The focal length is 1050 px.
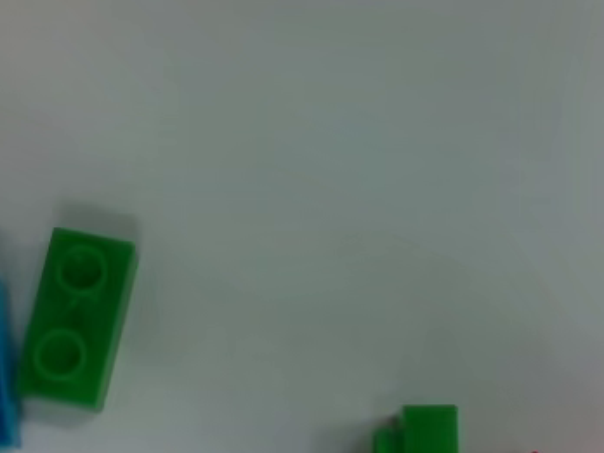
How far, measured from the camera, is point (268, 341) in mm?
198

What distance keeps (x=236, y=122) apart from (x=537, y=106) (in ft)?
0.194

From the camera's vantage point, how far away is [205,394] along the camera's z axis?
0.639 ft

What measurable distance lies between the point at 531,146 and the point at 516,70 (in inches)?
0.63

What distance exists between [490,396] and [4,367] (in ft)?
0.292

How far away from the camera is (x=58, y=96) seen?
0.683 ft

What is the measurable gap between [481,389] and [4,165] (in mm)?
101

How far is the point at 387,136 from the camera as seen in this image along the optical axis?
8.25 inches

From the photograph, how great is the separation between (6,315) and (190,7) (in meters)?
0.071

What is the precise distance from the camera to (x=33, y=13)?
0.212 m

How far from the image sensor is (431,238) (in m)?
0.205

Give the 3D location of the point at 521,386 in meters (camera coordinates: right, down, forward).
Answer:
(0.041, 0.030, 0.198)

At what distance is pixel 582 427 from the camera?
197 mm

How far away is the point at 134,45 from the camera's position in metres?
0.212

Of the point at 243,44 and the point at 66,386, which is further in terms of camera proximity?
the point at 243,44

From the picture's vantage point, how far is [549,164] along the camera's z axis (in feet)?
0.688

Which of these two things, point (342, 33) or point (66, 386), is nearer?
point (66, 386)

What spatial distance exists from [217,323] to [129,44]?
5.9 centimetres

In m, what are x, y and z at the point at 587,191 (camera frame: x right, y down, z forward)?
(0.055, -0.007, 0.209)

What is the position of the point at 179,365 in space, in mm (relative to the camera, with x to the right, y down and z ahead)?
(-23, 26, 196)
